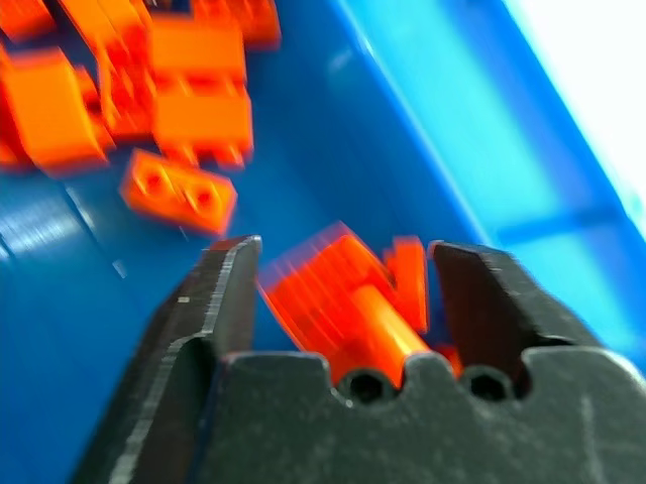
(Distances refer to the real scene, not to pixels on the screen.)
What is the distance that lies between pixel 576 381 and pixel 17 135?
0.17m

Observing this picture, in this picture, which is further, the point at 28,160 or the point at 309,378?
the point at 28,160

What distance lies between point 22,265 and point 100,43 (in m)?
0.08

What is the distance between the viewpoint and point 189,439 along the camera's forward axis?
0.06m

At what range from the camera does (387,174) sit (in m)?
0.15

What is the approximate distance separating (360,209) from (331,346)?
6.2 cm

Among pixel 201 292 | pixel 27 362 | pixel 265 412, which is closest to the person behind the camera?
pixel 265 412

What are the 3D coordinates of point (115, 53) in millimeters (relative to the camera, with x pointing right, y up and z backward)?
(-72, 67, -139)

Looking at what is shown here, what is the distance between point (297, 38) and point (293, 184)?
0.185 ft

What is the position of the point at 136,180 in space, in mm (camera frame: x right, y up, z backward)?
(-60, 20, -130)

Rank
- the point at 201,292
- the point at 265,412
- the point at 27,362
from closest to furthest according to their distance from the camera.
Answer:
the point at 265,412 < the point at 201,292 < the point at 27,362

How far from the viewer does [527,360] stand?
0.06m

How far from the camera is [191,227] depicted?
14.8cm

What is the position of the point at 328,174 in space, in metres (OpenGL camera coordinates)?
(0.004, 0.027, -0.160)

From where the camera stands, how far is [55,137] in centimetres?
13.2

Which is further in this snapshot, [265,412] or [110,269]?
[110,269]

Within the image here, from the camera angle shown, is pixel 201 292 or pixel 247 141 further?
pixel 247 141

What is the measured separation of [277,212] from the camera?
15.6 centimetres

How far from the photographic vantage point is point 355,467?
46 mm

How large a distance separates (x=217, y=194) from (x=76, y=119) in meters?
0.06

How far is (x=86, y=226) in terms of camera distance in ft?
0.47

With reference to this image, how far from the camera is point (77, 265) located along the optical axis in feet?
0.47

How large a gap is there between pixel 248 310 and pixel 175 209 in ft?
0.18
